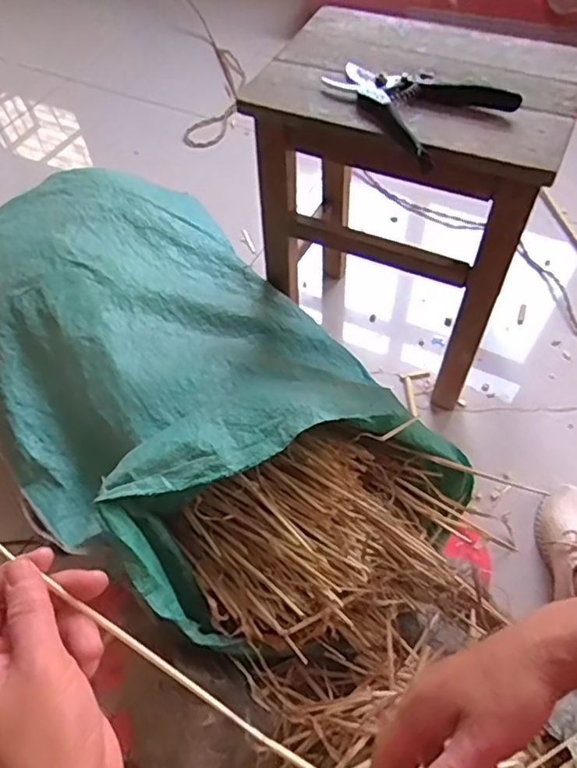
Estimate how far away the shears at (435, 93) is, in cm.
59.7
